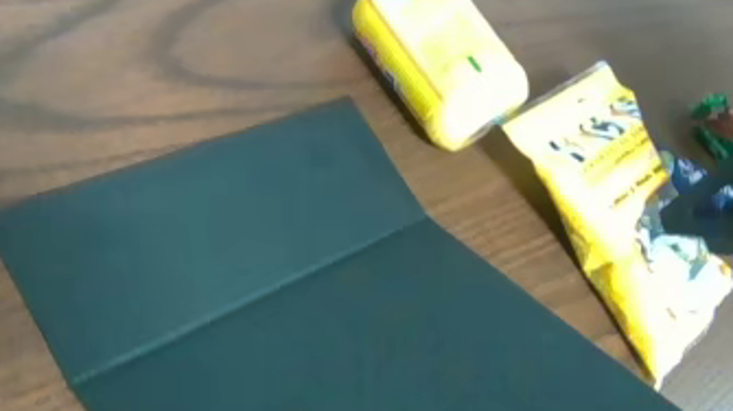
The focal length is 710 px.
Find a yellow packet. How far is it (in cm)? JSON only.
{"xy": [661, 283], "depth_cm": 39.0}
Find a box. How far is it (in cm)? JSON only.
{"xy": [320, 372], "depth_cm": 28.4}
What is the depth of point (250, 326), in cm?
29.7
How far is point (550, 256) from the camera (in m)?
0.400
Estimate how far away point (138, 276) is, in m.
0.294
